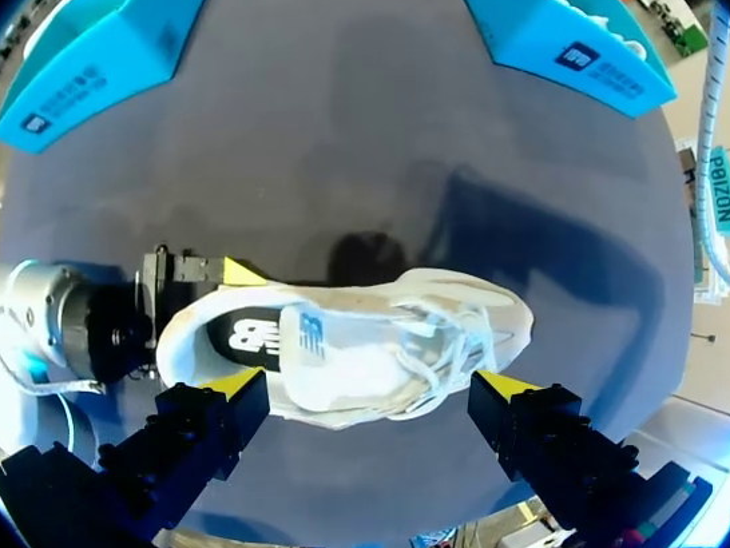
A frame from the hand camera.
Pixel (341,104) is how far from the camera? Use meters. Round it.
0.25 meters

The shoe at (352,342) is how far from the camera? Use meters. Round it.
0.16 meters

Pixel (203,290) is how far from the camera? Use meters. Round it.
0.24 meters

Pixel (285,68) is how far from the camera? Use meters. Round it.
0.24 meters

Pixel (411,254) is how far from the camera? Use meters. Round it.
0.26 meters

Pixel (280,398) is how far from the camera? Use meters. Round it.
0.16 meters

